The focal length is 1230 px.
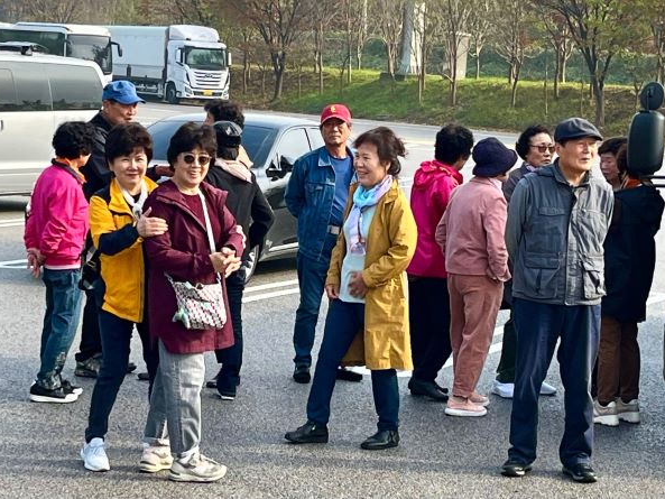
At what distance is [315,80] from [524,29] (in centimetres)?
1391

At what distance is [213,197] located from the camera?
6.02 metres

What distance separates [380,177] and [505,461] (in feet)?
5.34

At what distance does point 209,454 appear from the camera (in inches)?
251

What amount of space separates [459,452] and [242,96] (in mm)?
51073

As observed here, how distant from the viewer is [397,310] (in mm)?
6463

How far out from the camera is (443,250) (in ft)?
25.0

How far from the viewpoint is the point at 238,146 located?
7.48m

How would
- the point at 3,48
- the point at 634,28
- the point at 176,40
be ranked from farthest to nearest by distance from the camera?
1. the point at 176,40
2. the point at 634,28
3. the point at 3,48

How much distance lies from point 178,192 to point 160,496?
4.67 ft

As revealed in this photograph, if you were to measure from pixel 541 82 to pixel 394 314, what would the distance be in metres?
43.0

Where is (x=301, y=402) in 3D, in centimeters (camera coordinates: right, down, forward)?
(-19, 93, 754)

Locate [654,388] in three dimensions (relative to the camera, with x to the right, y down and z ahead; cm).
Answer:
(216, 93, 824)

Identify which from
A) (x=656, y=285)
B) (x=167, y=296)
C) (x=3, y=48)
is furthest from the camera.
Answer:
(x=3, y=48)

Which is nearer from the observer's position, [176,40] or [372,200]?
[372,200]

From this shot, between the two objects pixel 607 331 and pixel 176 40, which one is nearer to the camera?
pixel 607 331

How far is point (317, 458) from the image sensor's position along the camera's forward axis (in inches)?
251

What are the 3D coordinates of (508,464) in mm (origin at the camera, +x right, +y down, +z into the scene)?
(884, 1081, 6186)

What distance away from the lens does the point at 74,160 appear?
724 cm

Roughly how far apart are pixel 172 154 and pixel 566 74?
47.9m

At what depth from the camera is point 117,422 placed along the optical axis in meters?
6.91

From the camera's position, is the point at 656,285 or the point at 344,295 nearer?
the point at 344,295

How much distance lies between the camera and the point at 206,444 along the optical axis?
21.5 feet
